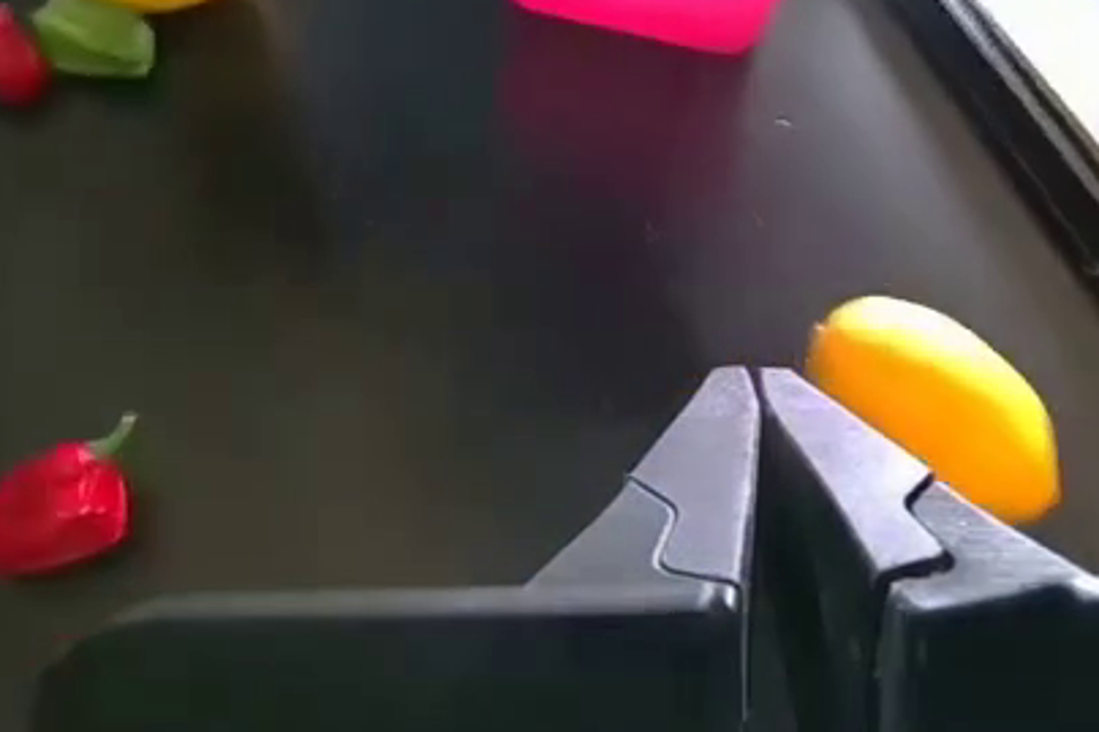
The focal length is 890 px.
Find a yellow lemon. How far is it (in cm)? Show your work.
Position in the image: (899, 363)
Endpoints: (833, 314), (1058, 482)
Span in pixels = √((1058 - 833)² + (482 - 314)²) = 281 px
Actual span ≈ 7.9 cm
Depth = focal length · actual span / span in pixels = 890 · 7.9 / 281 = 25.0 cm
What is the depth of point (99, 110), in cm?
31.9
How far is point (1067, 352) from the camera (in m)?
0.318
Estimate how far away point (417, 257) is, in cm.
30.2
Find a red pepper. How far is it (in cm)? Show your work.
Position in the image: (47, 515)
Endpoints: (39, 454), (86, 556)
Span in pixels = √((86 - 39)² + (556 - 454)²) = 112 px
Actual span ≈ 2.9 cm
Depth = focal length · actual span / span in pixels = 890 · 2.9 / 112 = 23.0 cm
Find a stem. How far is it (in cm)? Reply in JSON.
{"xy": [107, 444], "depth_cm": 23.1}
